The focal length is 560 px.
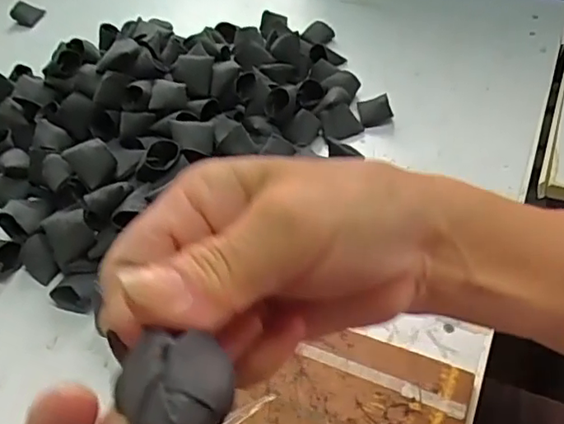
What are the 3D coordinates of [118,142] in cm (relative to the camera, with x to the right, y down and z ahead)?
(-16.2, -7.0, 56.5)

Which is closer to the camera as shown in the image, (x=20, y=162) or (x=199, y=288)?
(x=199, y=288)

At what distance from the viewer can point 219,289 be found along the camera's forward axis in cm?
15.2

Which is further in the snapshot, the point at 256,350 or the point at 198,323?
the point at 256,350

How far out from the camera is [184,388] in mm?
128

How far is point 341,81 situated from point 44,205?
1.100 feet

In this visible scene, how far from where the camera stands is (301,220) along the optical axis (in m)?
0.157

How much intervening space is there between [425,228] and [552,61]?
1.976 ft

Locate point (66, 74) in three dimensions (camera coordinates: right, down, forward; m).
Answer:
(-0.241, -0.154, 0.635)

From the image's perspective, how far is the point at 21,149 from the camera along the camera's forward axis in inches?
23.40

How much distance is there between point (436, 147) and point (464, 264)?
39.9 centimetres

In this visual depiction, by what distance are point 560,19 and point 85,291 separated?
67.0cm

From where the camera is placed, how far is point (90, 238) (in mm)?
477

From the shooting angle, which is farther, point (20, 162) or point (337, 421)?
point (20, 162)

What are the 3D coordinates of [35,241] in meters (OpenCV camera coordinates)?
(-0.216, 0.025, 0.506)

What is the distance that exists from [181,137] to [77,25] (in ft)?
1.318

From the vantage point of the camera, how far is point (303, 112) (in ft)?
1.933

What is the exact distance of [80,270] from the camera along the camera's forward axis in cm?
48.1

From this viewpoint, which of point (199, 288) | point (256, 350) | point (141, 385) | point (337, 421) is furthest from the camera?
point (337, 421)

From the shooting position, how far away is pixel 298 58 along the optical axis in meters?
0.666

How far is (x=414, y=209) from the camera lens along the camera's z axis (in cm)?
18.0

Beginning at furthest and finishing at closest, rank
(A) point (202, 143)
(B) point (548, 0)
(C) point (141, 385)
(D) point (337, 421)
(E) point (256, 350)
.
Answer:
(B) point (548, 0) > (A) point (202, 143) > (D) point (337, 421) > (E) point (256, 350) > (C) point (141, 385)
